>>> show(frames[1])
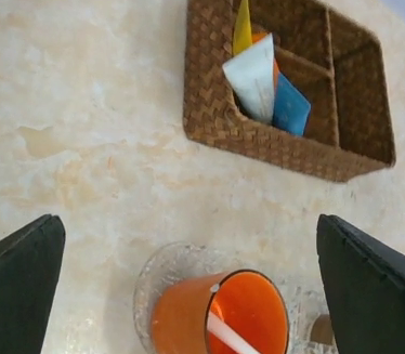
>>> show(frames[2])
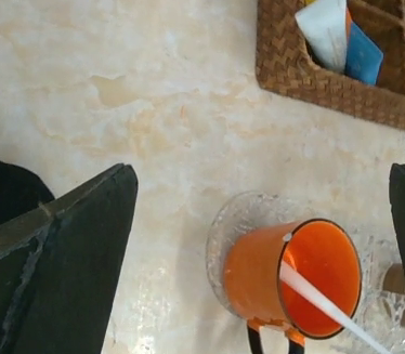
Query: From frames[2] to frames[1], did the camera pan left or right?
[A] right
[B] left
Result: A
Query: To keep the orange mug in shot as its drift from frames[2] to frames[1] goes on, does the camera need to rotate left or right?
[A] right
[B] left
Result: B
